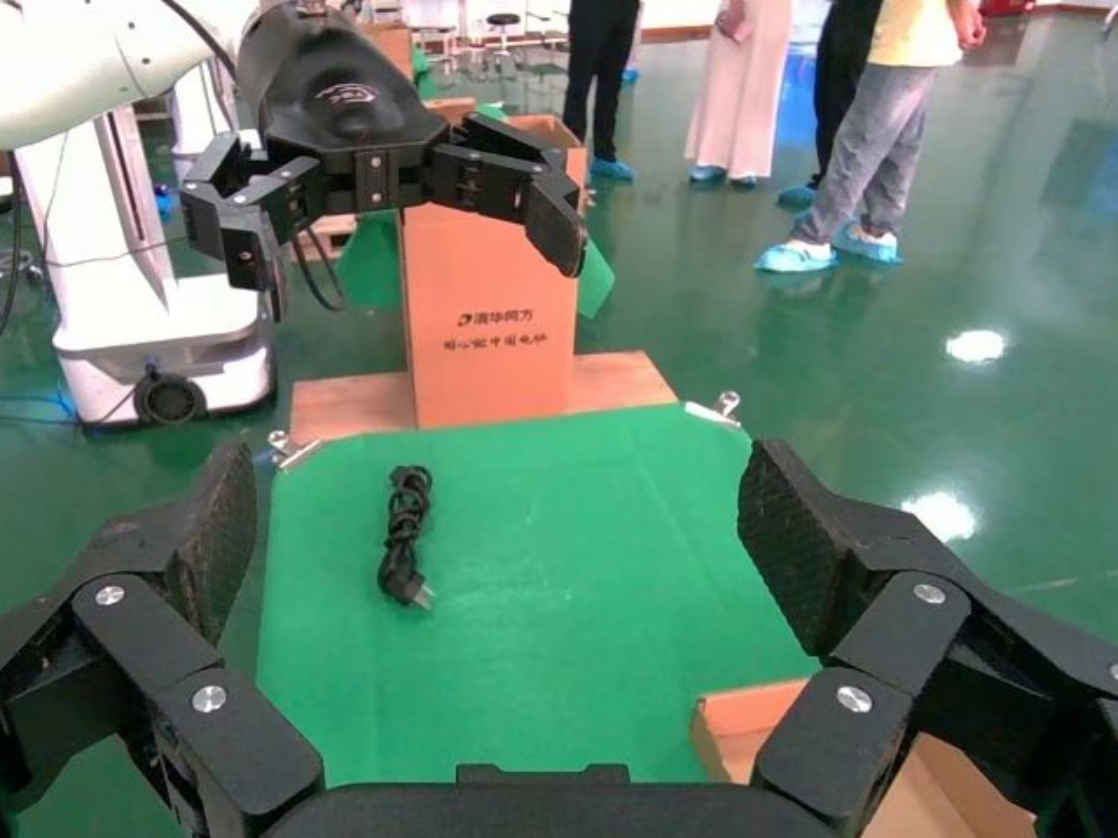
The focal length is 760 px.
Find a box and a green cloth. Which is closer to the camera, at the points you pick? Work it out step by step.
Box: at (488, 297), depth: about 120.1 cm
Green cloth: at (605, 615), depth: about 72.9 cm
Comparison: 72.9 < 120.1
Answer: green cloth
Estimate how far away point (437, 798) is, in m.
0.068
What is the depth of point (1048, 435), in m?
1.471
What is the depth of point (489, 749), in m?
0.616
